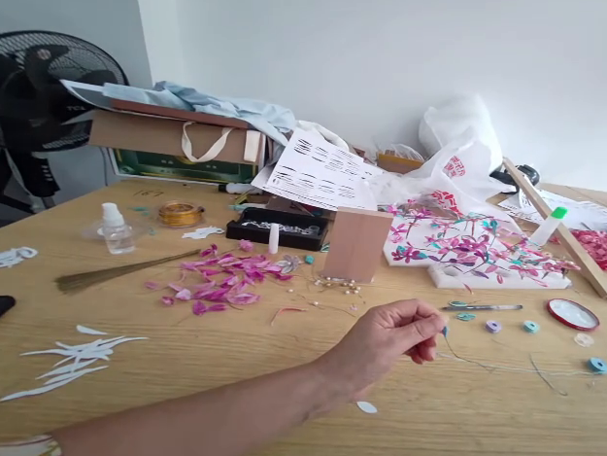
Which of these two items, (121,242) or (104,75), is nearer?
(121,242)

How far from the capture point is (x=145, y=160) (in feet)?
2.496

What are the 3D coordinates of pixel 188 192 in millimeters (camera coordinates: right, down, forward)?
(-243, -107, 737)

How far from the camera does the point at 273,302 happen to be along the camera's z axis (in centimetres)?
41.8

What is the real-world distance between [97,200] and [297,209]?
1.212ft

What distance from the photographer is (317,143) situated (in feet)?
2.602

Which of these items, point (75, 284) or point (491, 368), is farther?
point (75, 284)

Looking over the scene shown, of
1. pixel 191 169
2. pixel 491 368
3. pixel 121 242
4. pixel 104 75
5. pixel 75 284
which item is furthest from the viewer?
pixel 104 75

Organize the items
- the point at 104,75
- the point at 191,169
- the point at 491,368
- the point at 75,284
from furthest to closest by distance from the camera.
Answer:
the point at 104,75, the point at 191,169, the point at 75,284, the point at 491,368

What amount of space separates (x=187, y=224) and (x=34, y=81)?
60.9 centimetres

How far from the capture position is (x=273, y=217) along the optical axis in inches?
24.32

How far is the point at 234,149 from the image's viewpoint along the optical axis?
2.223 ft

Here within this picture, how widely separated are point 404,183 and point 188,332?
0.548 metres

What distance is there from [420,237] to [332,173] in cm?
30.9

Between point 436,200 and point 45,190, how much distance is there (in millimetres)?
1252

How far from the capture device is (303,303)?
0.418 m

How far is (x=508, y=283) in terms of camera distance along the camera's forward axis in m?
0.452

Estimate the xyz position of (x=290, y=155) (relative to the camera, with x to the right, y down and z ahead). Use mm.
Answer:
(-25, -223, 720)

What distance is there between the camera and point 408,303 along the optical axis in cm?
26.1

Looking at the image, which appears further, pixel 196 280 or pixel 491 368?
pixel 196 280

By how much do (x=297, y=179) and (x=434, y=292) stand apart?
411 mm

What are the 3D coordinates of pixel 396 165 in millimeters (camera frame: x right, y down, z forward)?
(270, -241, 835)

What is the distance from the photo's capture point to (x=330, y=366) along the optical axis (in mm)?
230
